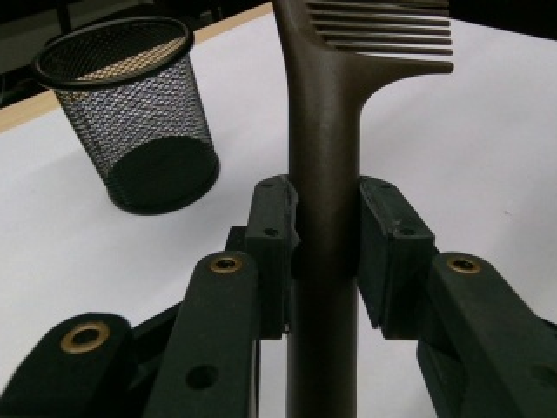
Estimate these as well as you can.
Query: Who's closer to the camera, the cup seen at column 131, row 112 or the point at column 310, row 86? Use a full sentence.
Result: The nearer to the camera, of the cup seen at column 131, row 112 and the point at column 310, row 86, is the point at column 310, row 86.
